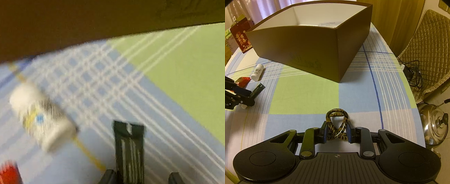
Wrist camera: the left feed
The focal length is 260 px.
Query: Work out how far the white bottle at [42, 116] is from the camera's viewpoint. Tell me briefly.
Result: About 160 mm from the camera.
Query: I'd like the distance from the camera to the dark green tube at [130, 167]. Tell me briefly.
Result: It's about 165 mm away.
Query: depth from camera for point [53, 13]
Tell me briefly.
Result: The depth is 174 mm.
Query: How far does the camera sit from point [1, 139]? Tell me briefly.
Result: 178 mm or so.
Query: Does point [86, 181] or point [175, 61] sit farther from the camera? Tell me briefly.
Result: Point [175, 61] is further.
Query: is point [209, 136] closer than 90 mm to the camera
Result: nope
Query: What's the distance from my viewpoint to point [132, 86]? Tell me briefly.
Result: Roughly 202 mm from the viewpoint.
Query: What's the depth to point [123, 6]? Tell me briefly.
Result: 188 mm.
